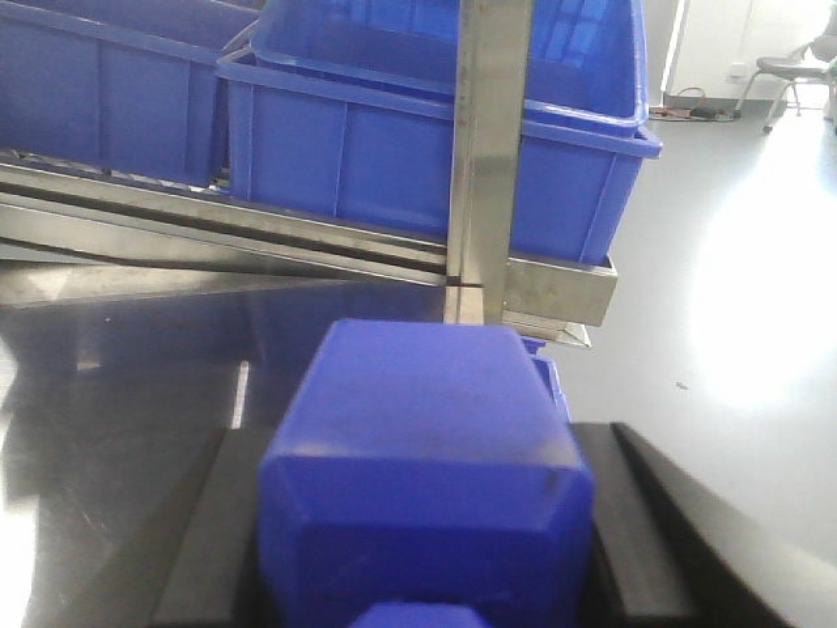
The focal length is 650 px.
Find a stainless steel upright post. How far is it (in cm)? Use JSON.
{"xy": [485, 157], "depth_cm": 63.9}
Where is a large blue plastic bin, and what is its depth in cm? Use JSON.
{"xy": [392, 143], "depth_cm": 70.8}
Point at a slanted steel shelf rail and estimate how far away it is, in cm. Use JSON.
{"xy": [262, 230], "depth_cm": 73.4}
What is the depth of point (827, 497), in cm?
141.2
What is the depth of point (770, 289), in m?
2.245
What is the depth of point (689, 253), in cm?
251.2
